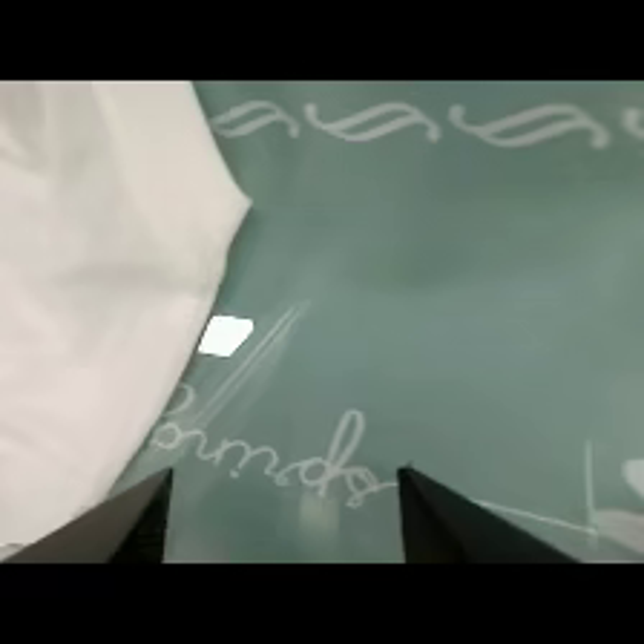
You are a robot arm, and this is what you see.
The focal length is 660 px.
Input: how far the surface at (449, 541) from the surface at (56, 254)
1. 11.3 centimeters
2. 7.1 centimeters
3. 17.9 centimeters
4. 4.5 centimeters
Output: 3
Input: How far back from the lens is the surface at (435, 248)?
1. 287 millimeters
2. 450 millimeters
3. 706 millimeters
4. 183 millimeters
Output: 4
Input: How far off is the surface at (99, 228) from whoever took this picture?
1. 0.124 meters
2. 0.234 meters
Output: 2
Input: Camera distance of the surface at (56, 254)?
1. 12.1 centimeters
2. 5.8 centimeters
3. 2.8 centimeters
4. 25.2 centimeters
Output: 4
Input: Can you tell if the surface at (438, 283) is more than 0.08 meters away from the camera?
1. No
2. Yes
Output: 2
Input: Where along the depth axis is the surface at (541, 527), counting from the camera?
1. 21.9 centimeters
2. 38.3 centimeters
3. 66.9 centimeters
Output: 1
